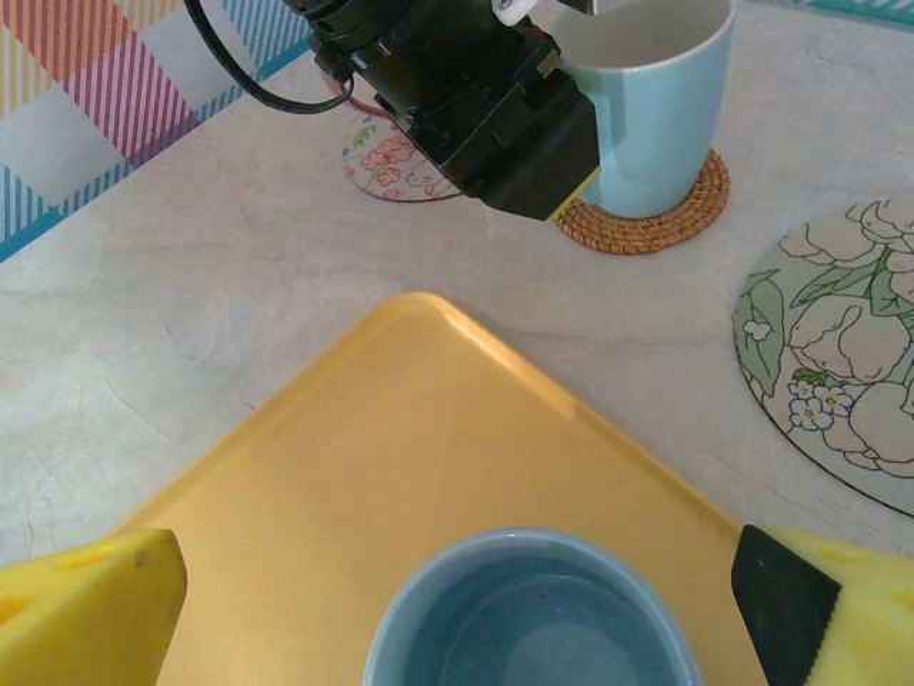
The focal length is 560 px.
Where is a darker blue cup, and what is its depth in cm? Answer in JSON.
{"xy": [529, 615], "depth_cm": 22.7}
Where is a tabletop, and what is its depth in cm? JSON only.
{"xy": [214, 243], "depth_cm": 44.0}
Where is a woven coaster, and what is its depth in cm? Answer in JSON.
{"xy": [686, 215], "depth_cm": 32.5}
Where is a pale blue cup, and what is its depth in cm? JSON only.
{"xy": [657, 100], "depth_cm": 25.3}
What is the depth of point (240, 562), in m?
0.282
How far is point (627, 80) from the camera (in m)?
0.244
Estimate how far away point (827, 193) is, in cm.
31.2
